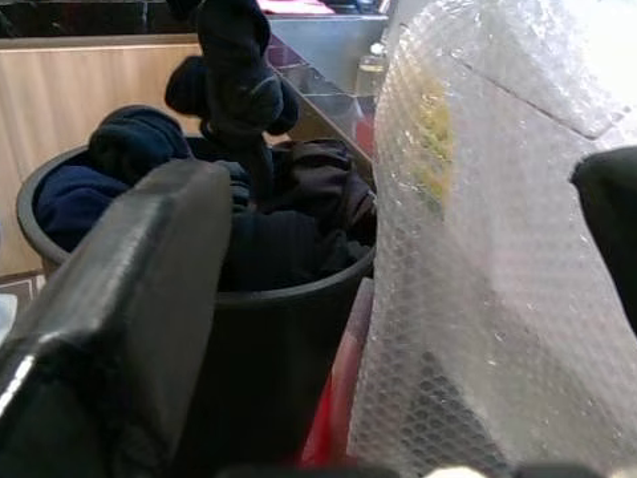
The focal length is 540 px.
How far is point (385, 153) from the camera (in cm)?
36.5
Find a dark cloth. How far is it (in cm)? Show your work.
Location: (137, 138)
Opposite edges: (92, 163), (176, 122)
Apparent span = sqrt((176 - 92)^2 + (163 - 122)^2) = 93 px
Actual span: about 8.0 cm
Distance = focal length * actual span / apparent span = 540 * 8.0 / 93 = 46.5 cm
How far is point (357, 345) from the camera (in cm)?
41.2
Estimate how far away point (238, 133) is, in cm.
37.7
